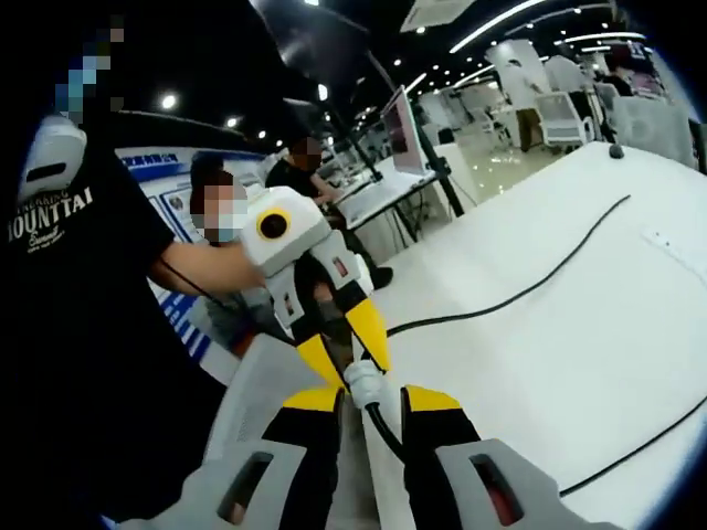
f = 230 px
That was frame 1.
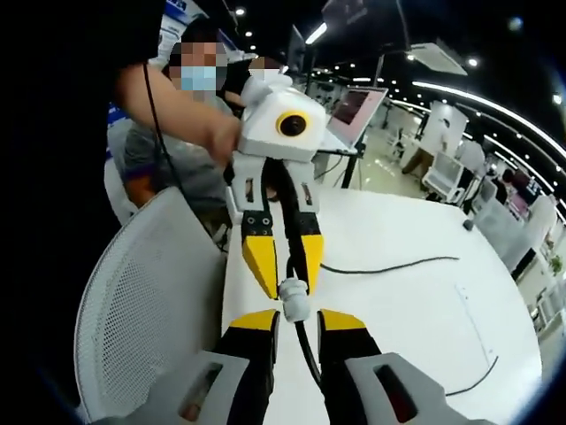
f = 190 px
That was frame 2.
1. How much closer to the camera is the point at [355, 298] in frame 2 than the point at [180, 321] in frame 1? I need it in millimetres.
785 millimeters
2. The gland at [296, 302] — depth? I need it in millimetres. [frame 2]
about 124 millimeters
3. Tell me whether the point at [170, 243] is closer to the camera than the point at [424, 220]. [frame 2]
yes
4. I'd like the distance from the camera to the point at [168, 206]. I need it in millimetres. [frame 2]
about 245 millimeters
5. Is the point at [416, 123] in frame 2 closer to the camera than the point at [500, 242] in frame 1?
no
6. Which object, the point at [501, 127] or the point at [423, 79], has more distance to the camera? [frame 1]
the point at [423, 79]
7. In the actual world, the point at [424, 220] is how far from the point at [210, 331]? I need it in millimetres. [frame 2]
about 756 millimeters
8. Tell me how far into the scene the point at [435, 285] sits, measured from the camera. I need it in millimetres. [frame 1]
about 446 millimeters
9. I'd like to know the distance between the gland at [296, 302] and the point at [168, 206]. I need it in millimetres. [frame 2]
about 241 millimeters
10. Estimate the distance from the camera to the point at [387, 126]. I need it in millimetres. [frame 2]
about 4542 millimeters
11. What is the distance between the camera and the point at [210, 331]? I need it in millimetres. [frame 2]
about 251 millimeters
